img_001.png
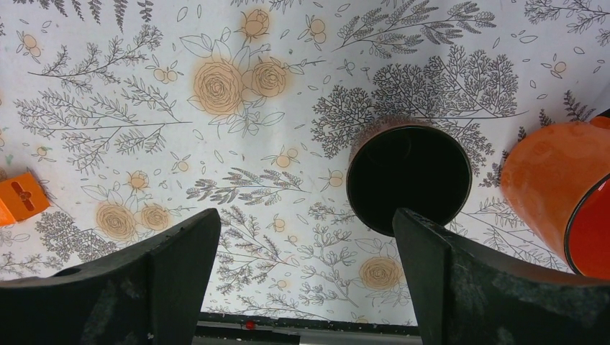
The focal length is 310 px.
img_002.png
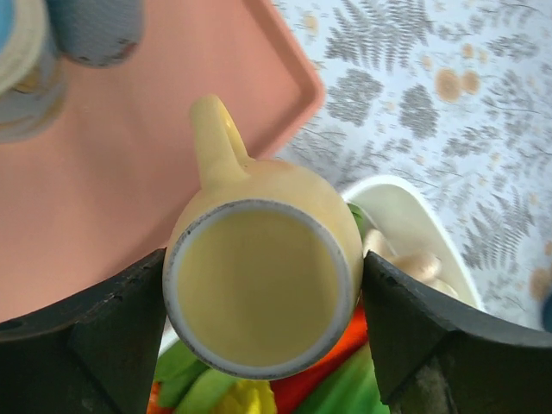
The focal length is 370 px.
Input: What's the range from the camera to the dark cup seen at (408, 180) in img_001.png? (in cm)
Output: 23.3 centimetres
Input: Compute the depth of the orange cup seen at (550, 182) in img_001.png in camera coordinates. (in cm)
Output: 18.9 centimetres
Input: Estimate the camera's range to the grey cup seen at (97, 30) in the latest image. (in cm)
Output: 21.6 centimetres
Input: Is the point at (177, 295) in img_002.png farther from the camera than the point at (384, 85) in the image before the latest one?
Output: no
